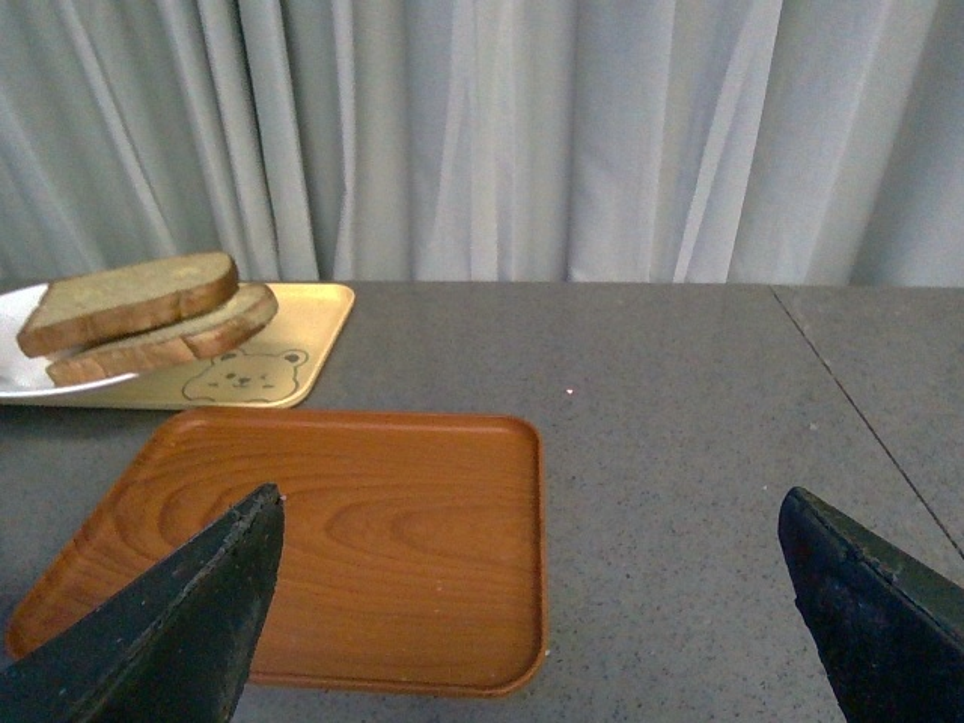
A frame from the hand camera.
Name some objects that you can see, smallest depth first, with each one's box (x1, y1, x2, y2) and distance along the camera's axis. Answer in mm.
1. brown wooden tray: [6, 408, 547, 696]; 382 mm
2. bread slice: [17, 252, 238, 357]; 429 mm
3. bread slice: [47, 283, 277, 386]; 448 mm
4. gray curtain: [0, 0, 964, 286]; 597 mm

